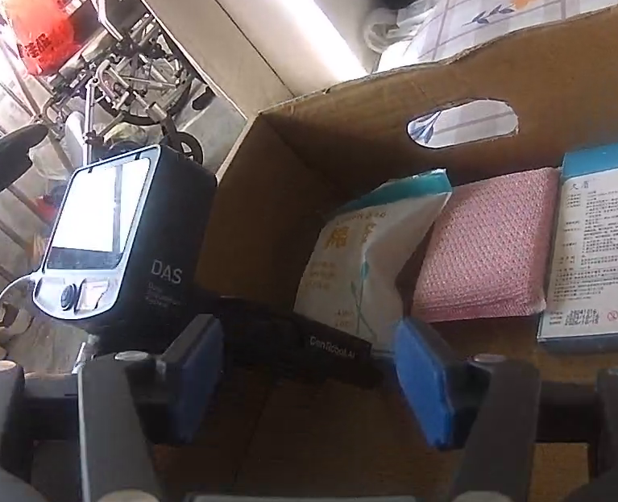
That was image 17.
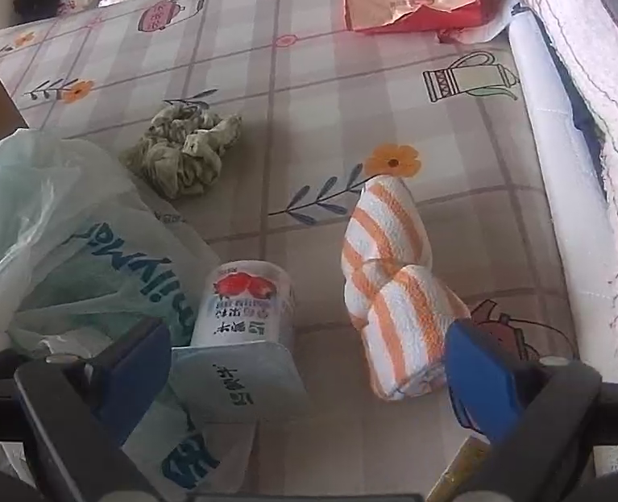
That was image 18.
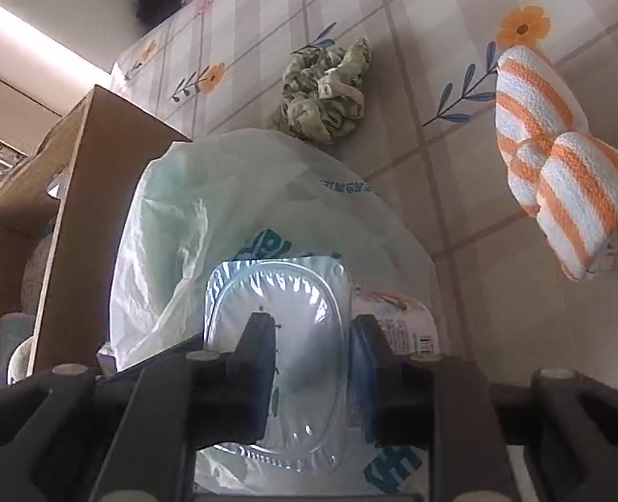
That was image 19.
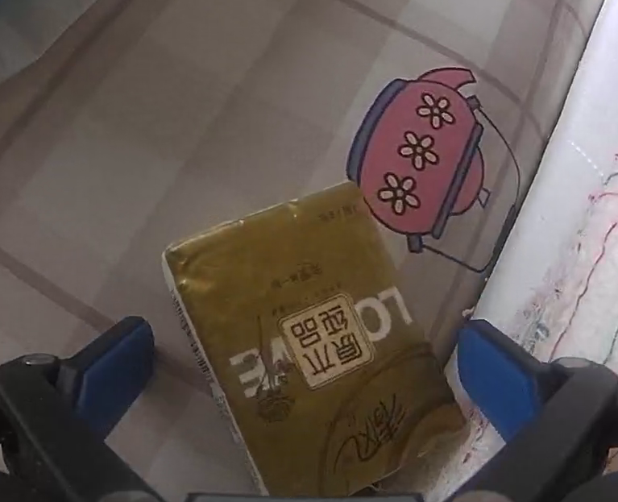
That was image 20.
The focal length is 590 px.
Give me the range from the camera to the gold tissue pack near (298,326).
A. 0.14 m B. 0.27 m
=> A
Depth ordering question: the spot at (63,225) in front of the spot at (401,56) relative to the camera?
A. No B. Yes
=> B
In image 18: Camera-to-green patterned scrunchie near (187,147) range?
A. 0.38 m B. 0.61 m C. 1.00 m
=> A
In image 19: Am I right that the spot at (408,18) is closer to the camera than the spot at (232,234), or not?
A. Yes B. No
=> B
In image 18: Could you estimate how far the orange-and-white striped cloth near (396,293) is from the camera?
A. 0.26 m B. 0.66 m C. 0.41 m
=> A
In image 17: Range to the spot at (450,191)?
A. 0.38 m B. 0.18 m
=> A
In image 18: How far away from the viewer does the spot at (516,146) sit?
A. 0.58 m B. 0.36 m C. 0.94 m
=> B
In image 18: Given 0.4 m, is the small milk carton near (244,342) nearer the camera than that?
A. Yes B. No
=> A
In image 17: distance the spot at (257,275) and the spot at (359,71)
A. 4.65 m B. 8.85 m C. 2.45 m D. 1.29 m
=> D
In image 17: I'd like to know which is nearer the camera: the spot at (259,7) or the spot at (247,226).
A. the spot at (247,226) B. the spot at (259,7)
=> A
